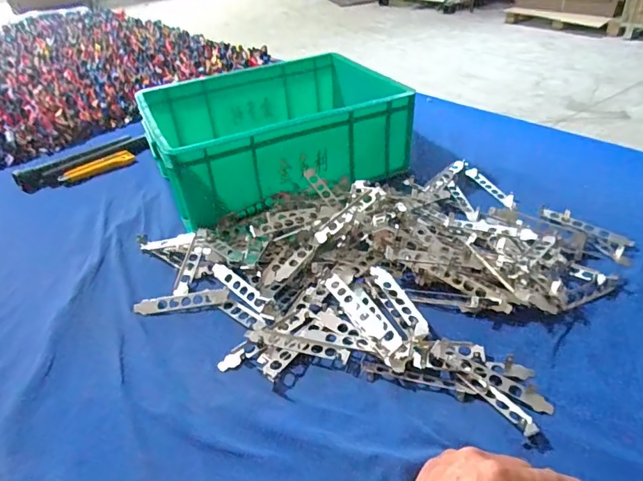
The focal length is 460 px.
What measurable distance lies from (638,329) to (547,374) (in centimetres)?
12.7

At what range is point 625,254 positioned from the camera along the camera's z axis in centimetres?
59.7

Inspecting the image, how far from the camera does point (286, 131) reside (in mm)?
681

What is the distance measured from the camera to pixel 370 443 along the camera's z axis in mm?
412

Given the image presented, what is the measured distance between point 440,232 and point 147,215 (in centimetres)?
47.4

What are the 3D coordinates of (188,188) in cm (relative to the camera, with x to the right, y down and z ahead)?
(-19.3, -7.5, 67.1)

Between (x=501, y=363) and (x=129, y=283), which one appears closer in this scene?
(x=501, y=363)

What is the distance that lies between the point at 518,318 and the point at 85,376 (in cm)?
48.7

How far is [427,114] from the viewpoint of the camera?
0.999 meters

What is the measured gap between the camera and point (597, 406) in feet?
1.416

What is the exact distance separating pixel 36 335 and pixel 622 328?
67.8 centimetres

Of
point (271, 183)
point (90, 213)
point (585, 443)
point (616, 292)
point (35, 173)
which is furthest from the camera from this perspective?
point (35, 173)

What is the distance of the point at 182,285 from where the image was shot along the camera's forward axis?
608mm

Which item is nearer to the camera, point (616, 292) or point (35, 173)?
point (616, 292)

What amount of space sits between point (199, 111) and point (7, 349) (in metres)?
0.523

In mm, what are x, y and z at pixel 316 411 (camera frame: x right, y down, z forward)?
(-4, 165, 448)

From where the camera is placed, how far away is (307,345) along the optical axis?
50.3 centimetres

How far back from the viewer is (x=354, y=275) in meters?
0.586

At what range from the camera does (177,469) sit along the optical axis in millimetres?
414

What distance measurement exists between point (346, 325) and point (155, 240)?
351 millimetres

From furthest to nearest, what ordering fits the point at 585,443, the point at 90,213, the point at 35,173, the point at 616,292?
1. the point at 35,173
2. the point at 90,213
3. the point at 616,292
4. the point at 585,443

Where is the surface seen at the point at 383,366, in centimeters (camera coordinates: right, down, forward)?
(6.4, 13.0, 47.5)
